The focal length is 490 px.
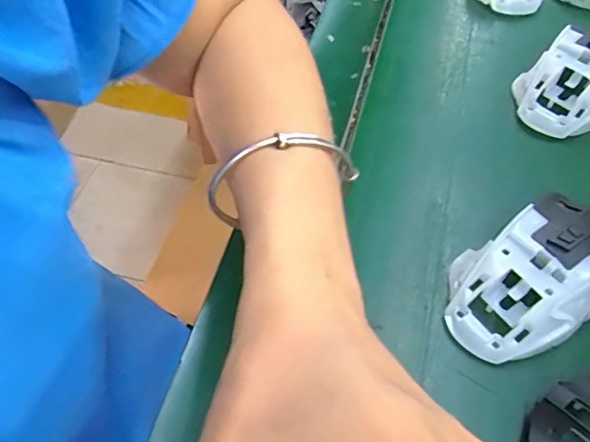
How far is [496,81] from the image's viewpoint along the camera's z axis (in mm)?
363

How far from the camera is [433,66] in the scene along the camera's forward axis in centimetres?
37.5

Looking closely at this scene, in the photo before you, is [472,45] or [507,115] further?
[472,45]

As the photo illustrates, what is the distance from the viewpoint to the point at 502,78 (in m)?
0.36

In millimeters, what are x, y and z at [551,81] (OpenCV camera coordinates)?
(178, -97, 330)

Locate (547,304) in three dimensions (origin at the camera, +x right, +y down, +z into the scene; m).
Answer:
(0.126, 0.042, 0.239)

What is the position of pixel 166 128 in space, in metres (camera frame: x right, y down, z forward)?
(-0.326, -0.235, 1.264)

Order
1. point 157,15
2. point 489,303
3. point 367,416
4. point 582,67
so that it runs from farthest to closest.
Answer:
point 582,67 → point 489,303 → point 157,15 → point 367,416

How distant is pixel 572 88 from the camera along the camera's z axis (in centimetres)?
32.8

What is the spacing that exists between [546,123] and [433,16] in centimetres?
14.6

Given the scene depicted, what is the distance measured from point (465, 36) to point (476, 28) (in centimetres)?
1.5

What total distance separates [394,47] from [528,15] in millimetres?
114

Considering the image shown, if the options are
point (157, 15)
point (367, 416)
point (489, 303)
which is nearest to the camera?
point (367, 416)

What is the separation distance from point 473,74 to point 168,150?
999 millimetres

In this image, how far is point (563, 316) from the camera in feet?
0.78

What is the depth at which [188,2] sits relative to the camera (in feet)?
0.68

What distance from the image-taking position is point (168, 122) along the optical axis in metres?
1.28

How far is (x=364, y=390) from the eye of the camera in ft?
0.40

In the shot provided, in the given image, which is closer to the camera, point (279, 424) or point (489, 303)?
point (279, 424)

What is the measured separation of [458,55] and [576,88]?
0.302 ft

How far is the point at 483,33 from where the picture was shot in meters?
0.40

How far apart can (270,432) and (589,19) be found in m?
0.44

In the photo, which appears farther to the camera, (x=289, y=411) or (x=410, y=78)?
(x=410, y=78)
